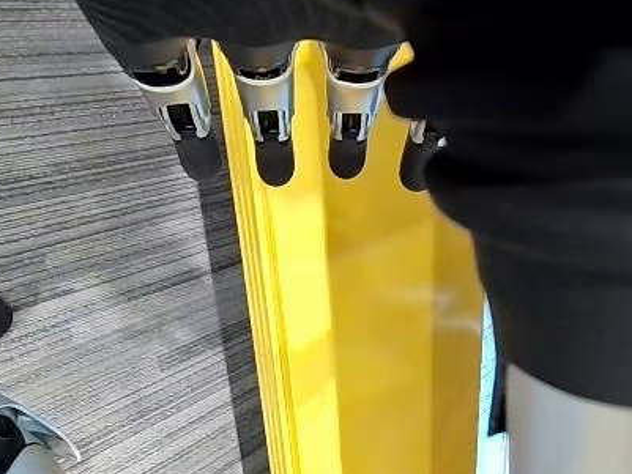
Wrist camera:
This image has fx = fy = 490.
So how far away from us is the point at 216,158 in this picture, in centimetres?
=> 18.0 centimetres
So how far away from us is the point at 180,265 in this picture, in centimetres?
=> 66.0 centimetres
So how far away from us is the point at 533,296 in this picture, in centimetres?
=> 6.7 centimetres
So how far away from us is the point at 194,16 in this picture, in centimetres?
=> 8.2 centimetres
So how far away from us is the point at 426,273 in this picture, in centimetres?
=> 70.3 centimetres
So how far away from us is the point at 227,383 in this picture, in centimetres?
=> 72.9 centimetres
